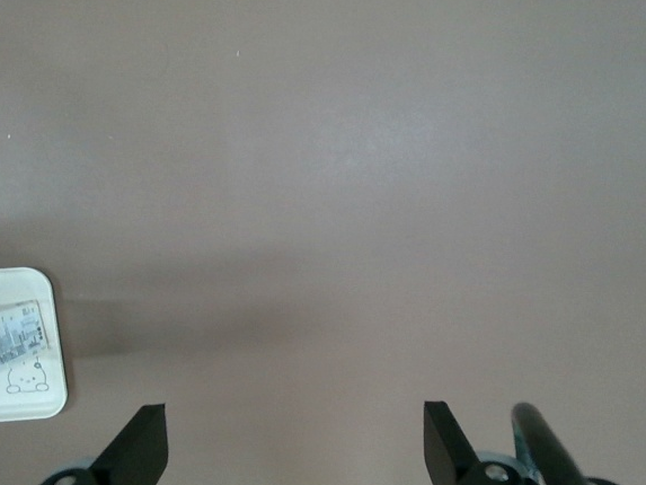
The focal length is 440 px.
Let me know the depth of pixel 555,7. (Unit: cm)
57.7 cm.

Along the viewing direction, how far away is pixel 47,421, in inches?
The camera is 24.7 in from pixel 47,421.

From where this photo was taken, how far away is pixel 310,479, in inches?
Roughly 25.6 in from the viewpoint.

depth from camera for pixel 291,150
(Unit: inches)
23.3 in, roughly.

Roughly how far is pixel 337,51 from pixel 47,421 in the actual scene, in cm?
66.6 cm

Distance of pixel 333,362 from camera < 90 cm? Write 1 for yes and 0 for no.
1

